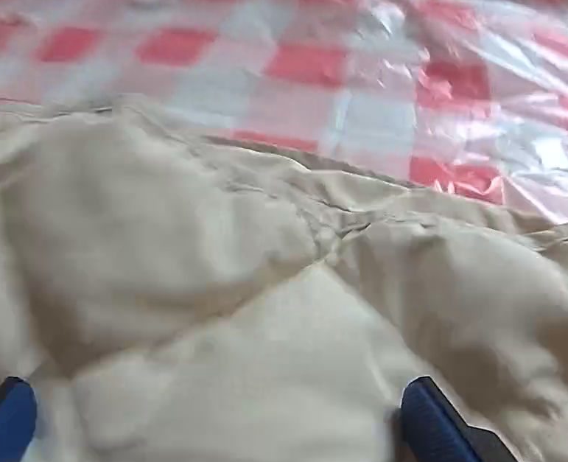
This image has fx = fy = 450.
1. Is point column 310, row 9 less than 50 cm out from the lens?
Yes
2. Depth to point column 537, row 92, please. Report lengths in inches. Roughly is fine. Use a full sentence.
Relative to the camera, point column 537, row 92 sits at a depth of 13 in.
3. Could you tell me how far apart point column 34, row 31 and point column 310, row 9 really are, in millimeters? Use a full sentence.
The distance of point column 34, row 31 from point column 310, row 9 is about 278 mm.
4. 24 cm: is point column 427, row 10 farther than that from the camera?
Yes
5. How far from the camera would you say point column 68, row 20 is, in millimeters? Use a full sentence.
Relative to the camera, point column 68, row 20 sits at a depth of 393 mm.
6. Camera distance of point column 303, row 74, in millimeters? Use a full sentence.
The estimated depth of point column 303, row 74 from the camera is 336 mm.
